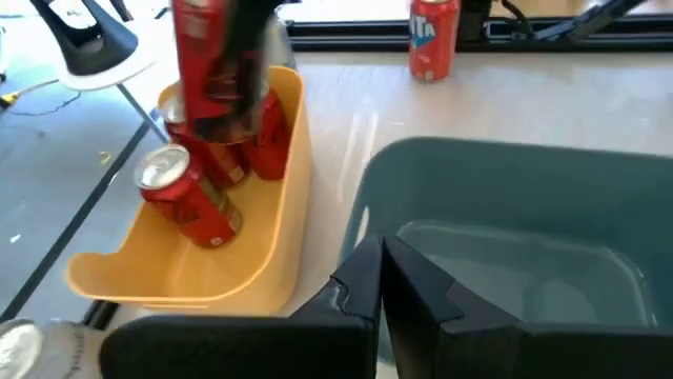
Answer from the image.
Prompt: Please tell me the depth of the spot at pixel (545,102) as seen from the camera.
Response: about 45.7 cm

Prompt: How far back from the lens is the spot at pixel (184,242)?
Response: about 41.0 cm

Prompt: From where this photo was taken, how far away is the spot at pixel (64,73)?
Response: about 115.9 cm

